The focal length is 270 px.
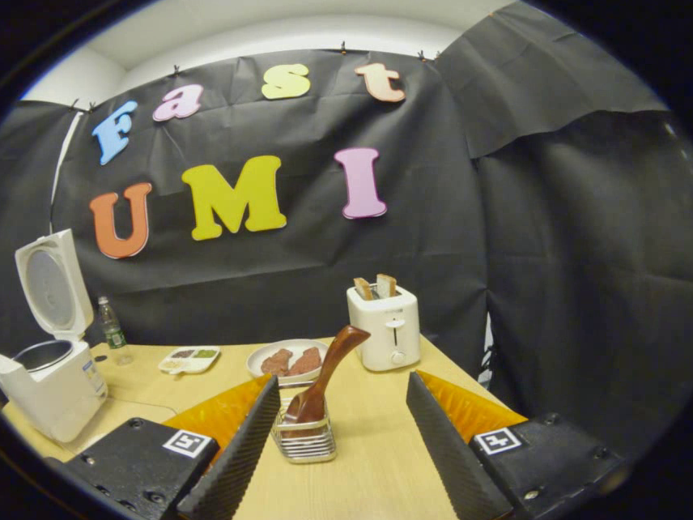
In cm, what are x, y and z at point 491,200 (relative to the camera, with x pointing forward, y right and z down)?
(85.3, 54.4, -26.2)

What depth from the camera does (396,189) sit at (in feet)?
3.07

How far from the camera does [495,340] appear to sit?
890mm

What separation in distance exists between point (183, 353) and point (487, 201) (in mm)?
1187

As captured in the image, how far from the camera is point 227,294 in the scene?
0.85 m

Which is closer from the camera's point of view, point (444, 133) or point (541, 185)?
point (541, 185)

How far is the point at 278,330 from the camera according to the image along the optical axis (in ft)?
2.98

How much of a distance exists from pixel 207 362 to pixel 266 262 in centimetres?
44.8

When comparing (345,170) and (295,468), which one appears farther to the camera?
(345,170)

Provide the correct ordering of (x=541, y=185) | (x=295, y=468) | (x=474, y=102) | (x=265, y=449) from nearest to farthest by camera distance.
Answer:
(x=295, y=468) < (x=265, y=449) < (x=541, y=185) < (x=474, y=102)

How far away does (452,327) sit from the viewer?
3.125ft

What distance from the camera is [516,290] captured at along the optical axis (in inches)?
30.54

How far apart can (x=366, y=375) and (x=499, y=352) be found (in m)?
0.71

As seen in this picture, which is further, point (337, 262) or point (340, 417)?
point (337, 262)

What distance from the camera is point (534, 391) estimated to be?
2.074ft

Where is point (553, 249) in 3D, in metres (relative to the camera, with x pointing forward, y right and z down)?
(0.612, 0.636, -0.049)

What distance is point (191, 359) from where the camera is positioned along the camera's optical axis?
564mm

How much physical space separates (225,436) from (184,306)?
914 millimetres

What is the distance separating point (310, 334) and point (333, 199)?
0.56m

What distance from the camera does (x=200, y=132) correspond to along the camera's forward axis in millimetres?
770

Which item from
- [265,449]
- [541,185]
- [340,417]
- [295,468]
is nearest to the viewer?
[295,468]

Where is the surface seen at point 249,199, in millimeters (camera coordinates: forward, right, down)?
(855, -338, -246)

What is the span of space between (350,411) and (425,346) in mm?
286
